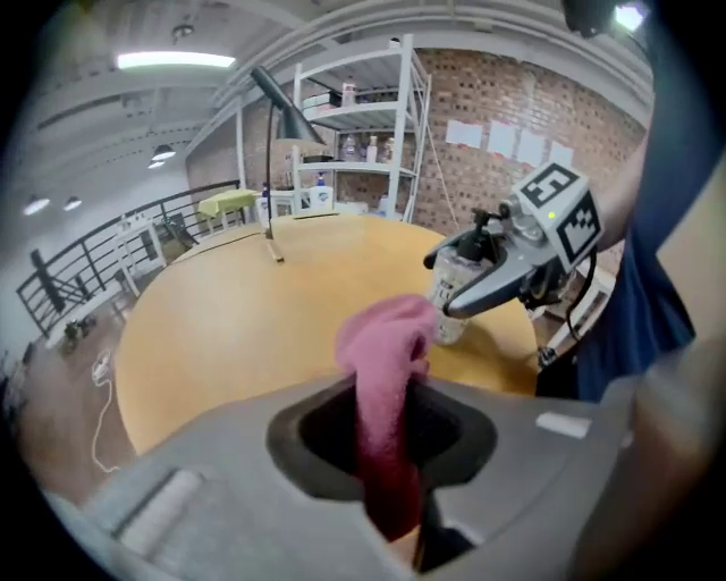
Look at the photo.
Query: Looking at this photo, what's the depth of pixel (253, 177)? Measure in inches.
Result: Close to 88.9 in.
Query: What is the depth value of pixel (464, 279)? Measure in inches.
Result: I'd estimate 6.4 in.
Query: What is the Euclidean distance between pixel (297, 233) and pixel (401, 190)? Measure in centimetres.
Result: approx 146.9 cm
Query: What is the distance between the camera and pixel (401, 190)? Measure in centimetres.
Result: About 148.7 cm from the camera.
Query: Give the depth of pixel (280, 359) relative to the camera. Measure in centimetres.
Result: I'd estimate 18.2 cm.
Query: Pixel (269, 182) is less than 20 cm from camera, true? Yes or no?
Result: no
